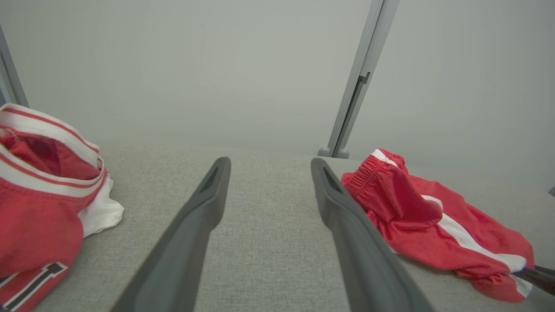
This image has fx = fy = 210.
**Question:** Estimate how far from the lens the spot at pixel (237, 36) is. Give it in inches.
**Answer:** 21.8

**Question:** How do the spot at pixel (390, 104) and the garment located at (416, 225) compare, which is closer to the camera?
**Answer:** garment located at (416, 225)

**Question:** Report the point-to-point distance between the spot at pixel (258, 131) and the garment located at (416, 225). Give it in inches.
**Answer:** 20.8

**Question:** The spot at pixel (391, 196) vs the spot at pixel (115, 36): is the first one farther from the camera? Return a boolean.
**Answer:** false

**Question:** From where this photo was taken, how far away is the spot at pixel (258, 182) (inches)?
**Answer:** 12.6

